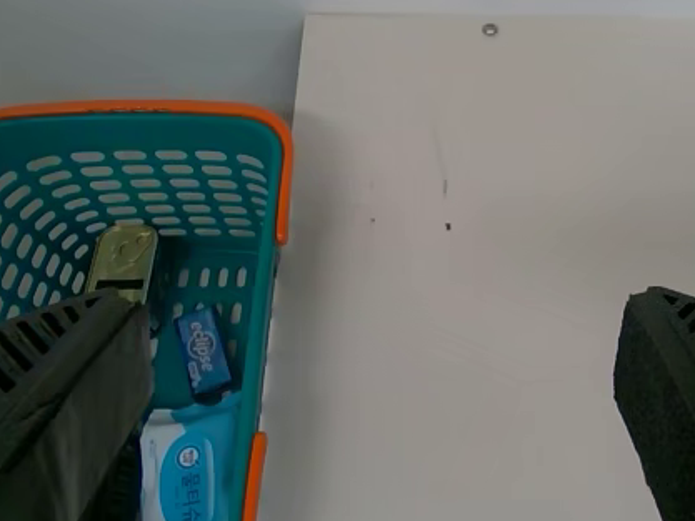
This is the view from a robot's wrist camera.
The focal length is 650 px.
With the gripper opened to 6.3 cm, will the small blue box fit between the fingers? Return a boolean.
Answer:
true
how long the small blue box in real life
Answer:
about 8.4 cm
